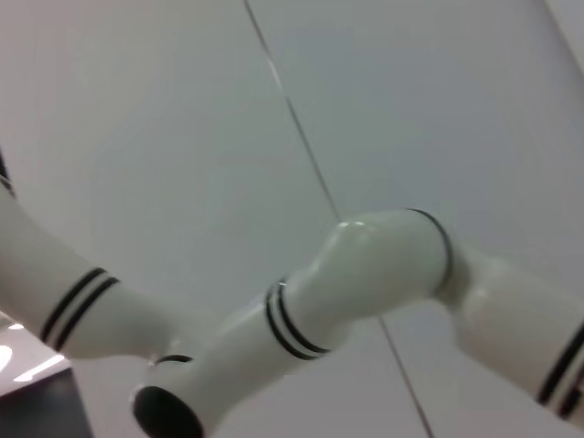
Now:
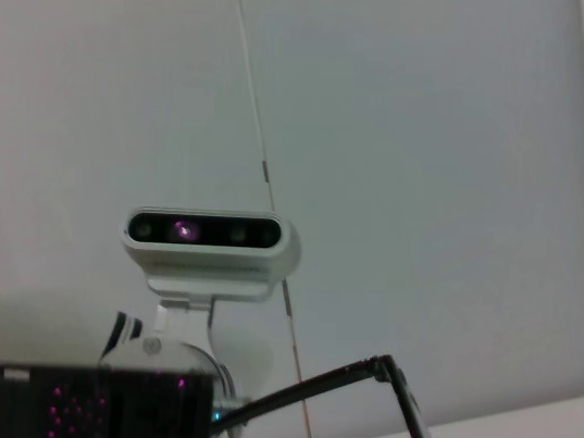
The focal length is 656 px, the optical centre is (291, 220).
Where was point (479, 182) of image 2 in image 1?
[571, 267]
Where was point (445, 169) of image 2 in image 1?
[537, 263]
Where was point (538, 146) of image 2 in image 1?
out of view
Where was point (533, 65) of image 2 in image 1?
[583, 161]
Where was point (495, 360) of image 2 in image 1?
out of view
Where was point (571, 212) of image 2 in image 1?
out of view
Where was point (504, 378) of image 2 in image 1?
out of view
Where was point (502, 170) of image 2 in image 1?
out of view
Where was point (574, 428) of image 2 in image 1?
out of view
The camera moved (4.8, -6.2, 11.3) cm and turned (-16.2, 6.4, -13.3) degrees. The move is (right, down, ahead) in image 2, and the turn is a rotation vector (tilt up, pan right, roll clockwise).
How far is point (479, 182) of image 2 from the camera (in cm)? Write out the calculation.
In image 1: (571, 267)
Lens distortion: small
Corrected for the turn = (571, 267) rotated by (16.2, -6.4, 13.3) degrees = (493, 136)
Parallax in y = 136 - 182 = -46 px
Pixels from centre = 136 - 220 = -84 px
Depth = (focal length * move down - pixels from centre * move ahead) / parallax = (656 * (-6.2) - (-84) * 11.3) / (-46) = (-4067.2 - (-949.2)) / (-46) = -3118 / (-46) = 67.8 cm
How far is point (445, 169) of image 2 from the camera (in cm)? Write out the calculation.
In image 1: (537, 263)
Lens distortion: small
Corrected for the turn = (537, 263) rotated by (16.2, -6.4, 13.3) degrees = (464, 125)
Parallax in y = 125 - 169 = -44 px
Pixels from centre = 125 - 220 = -95 px
Depth = (focal length * move down - pixels from centre * move ahead) / parallax = (656 * (-6.2) - (-95) * 11.3) / (-44) = (-4067.2 - (-1073.5)) / (-44) = -2993.7 / (-44) = 68.0 cm
